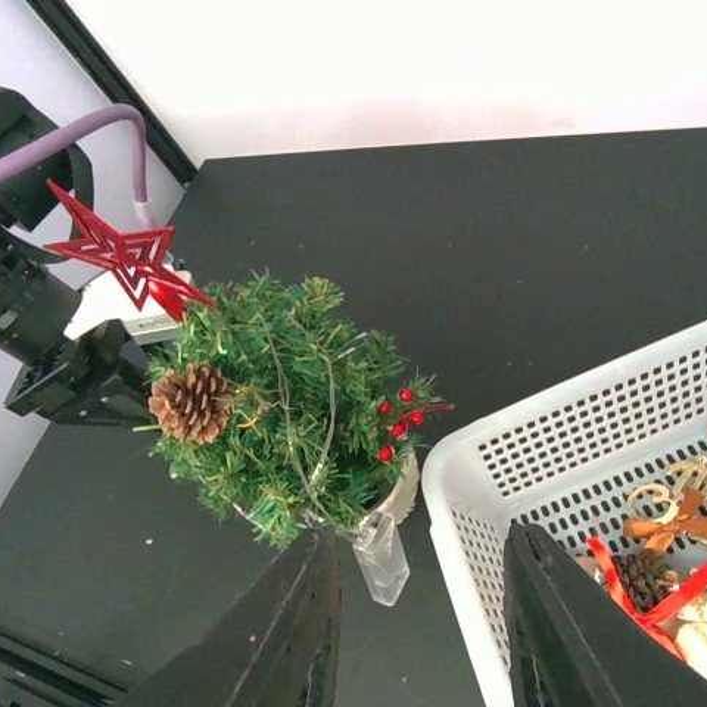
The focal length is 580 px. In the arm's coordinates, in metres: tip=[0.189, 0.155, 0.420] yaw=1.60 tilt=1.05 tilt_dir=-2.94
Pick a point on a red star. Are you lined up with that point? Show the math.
Red star: at (124, 251)
Spot straight below the gripper: (580, 687)
Offset right in the picture ≈ -0.167 m
Offset up in the picture ≈ 0.168 m
Picture right, in the arm's axes = (cos(yaw), sin(yaw)) = (cos(1.60), sin(1.60)) = (-0.029, 1.000)
Picture up, in the arm's axes = (-sin(yaw), cos(yaw)) = (-1.000, -0.029)
Move = offset right × picture right + offset up × picture up = -0.167 × (-0.029, 1.000) + 0.168 × (-1.000, -0.029) = (-0.163, -0.172) m
New position = tip + move = (0.189, 0.155) + (-0.163, -0.172) = (0.026, -0.017) m
Length of the move = √((-0.163)² + (-0.172)²) = 0.237 m
Lined up (within 0.02 m)? 0.237 ≥ 0.02, so no
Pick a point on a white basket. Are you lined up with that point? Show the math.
White basket: at (647, 383)
Spot straight below the gripper: (580, 687)
Offset right in the picture ≈ 0.084 m
Offset up in the picture ≈ 0.200 m
Picture right, in the arm's axes = (cos(yaw), sin(yaw)) = (cos(1.60), sin(1.60)) = (-0.029, 1.000)
Picture up, in the arm's axes = (-sin(yaw), cos(yaw)) = (-1.000, -0.029)
Move = offset right × picture right + offset up × picture up = 0.084 × (-0.029, 1.000) + 0.200 × (-1.000, -0.029) = (-0.202, 0.078) m
New position = tip + move = (0.189, 0.155) + (-0.202, 0.078) = (-0.013, 0.233) m
Length of the move = √((-0.202)² + 0.078²) = 0.217 m
Lined up (within 0.02 m)? 0.217 ≥ 0.02, so no
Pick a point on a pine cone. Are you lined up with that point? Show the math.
Pine cone: at (190, 401)
Spot straight below the gripper: (580, 687)
Offset right in the picture ≈ -0.166 m
Offset up in the picture ≈ 0.120 m
Picture right, in the arm's axes = (cos(yaw), sin(yaw)) = (cos(1.60), sin(1.60)) = (-0.029, 1.000)
Picture up, in the arm's axes = (-sin(yaw), cos(yaw)) = (-1.000, -0.029)
Move = offset right × picture right + offset up × picture up = -0.166 × (-0.029, 1.000) + 0.120 × (-1.000, -0.029) = (-0.115, -0.169) m
New position = tip + move = (0.189, 0.155) + (-0.115, -0.169) = (0.074, -0.014) m
Length of the move = √((-0.115)² + (-0.169)²) = 0.204 m
Lined up (within 0.02 m)? 0.204 ≥ 0.02, so no
